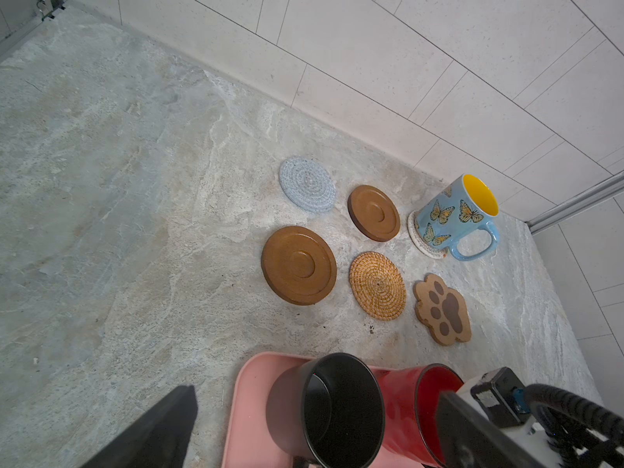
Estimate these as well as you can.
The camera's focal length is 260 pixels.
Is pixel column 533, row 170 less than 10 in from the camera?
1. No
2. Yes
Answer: 1
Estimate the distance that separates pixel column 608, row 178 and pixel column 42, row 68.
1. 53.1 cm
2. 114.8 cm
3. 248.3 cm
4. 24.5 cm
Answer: 2
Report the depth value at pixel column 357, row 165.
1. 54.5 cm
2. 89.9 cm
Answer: 1
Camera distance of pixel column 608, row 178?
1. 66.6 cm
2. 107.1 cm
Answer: 1
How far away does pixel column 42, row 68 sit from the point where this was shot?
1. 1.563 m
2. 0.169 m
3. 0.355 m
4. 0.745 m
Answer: 3
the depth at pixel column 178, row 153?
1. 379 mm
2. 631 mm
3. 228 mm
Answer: 1
